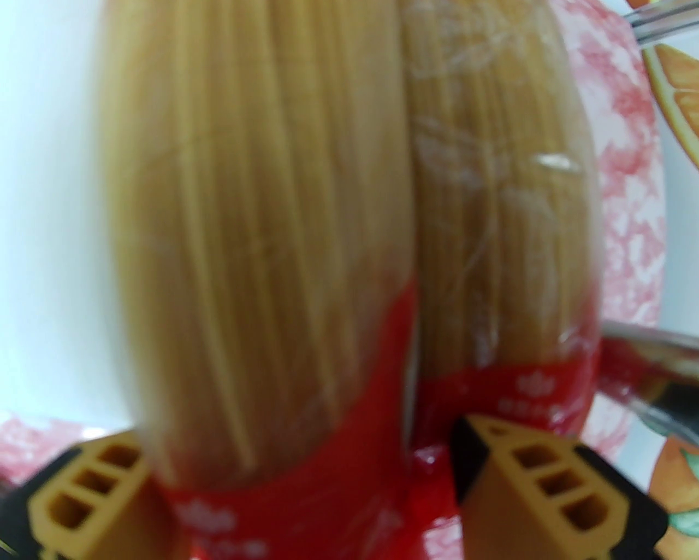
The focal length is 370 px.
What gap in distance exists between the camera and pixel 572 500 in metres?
0.045

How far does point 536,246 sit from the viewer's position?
0.247 ft

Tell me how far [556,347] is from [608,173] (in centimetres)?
22.2

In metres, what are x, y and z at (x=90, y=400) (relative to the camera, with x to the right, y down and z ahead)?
(-0.078, 0.045, 0.094)

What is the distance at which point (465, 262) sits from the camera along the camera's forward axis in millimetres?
80

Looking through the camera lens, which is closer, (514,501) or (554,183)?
(514,501)

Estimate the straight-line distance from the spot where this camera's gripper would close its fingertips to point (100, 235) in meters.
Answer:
0.089

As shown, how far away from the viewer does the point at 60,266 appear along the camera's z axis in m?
0.088

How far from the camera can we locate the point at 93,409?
94 millimetres

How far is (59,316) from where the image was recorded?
0.090 m

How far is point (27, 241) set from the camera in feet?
0.278

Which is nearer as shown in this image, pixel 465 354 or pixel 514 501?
pixel 514 501

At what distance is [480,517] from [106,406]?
11.4cm

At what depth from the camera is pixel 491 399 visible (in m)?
0.083

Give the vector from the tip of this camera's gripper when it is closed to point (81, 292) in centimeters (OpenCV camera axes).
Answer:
(-7.7, -4.0, 0.1)

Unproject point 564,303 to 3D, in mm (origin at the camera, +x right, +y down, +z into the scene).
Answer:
(60, 10, 77)

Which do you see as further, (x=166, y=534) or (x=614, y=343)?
(x=614, y=343)

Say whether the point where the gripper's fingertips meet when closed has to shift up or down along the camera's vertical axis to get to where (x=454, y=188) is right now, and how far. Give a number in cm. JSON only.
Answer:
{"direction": "up", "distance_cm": 6.6}

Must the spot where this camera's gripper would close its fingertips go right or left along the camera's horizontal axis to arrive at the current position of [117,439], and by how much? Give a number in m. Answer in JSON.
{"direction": "left", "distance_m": 0.053}

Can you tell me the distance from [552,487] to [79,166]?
0.150 meters

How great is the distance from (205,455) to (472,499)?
0.065m

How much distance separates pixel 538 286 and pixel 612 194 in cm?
22.4

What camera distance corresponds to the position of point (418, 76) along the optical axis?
0.075 metres

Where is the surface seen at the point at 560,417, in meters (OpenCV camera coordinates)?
(0.065, 0.042, 0.078)

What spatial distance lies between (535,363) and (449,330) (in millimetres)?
26
